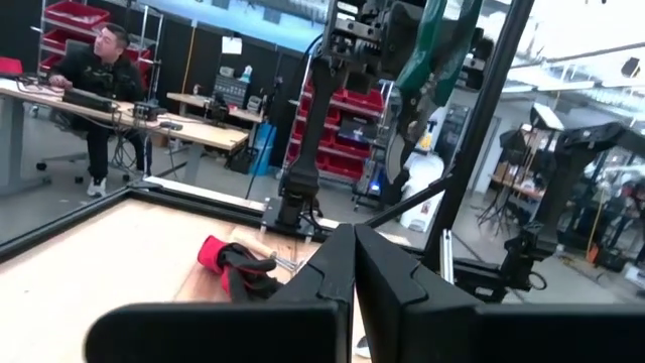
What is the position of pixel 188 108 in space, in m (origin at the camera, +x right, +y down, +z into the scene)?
(-1.903, -1.064, 4.543)

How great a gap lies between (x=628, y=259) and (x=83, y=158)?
696.6cm

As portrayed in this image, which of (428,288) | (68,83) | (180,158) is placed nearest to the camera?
(428,288)

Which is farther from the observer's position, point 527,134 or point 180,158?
point 527,134

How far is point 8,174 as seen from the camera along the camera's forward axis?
7.469 ft

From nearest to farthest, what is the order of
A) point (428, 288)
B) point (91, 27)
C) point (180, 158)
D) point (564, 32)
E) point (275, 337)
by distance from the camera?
1. point (275, 337)
2. point (428, 288)
3. point (180, 158)
4. point (91, 27)
5. point (564, 32)

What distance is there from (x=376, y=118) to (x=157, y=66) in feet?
10.644

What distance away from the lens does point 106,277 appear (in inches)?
17.94

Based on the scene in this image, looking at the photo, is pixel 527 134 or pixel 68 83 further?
pixel 527 134

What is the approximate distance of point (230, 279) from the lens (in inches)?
18.48

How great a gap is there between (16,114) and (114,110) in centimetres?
82.2

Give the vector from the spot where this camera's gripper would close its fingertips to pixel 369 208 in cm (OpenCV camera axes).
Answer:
(59.1, 30.2, 434.0)

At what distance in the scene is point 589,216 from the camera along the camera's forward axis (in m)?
5.049

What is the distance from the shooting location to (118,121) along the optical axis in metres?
1.938

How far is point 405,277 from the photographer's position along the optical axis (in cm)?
6.8

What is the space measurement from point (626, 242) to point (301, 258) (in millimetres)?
5923

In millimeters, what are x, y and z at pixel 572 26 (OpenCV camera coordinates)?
(3306, -2105, 4306)

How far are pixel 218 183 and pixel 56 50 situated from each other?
8.687ft

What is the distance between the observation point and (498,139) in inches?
212.26

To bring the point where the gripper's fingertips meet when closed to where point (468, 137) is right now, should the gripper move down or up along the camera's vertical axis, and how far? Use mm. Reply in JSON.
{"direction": "up", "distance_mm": 126}

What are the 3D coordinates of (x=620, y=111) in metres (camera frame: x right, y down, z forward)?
(4.051, -1.004, 4.432)

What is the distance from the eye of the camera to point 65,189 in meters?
2.598

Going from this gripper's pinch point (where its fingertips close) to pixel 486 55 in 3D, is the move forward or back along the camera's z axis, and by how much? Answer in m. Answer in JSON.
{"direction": "forward", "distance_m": 0.243}

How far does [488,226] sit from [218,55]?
4912mm

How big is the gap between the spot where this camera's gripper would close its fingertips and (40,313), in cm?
44.4

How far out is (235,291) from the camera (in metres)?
0.460
